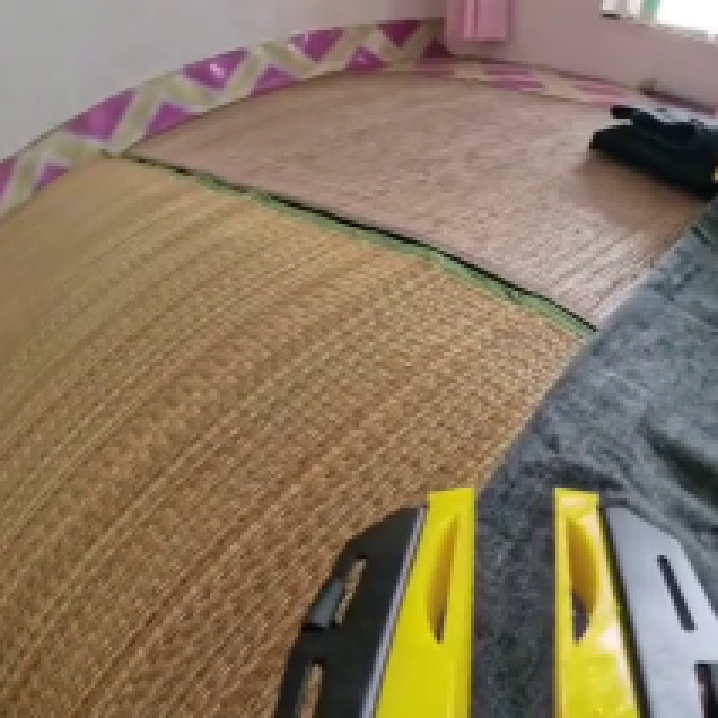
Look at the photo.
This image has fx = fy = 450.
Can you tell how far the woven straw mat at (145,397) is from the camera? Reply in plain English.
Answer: Looks like 353 mm.
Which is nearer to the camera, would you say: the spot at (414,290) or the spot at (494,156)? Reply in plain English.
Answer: It looks like the spot at (414,290) is nearer.
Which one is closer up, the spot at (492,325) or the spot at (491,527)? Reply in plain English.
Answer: The spot at (491,527), I think.
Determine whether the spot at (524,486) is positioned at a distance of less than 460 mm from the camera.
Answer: Yes
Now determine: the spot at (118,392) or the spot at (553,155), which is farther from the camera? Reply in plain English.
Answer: The spot at (553,155) sits farther back.
